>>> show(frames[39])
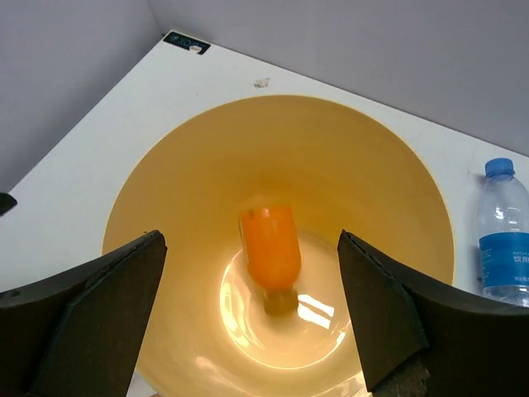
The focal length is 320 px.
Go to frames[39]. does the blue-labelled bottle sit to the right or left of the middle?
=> right
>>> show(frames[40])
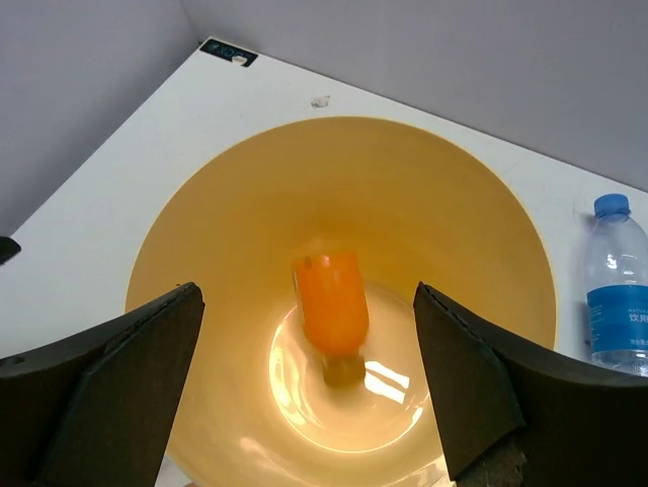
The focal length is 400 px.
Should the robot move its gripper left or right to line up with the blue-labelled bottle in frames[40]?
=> right
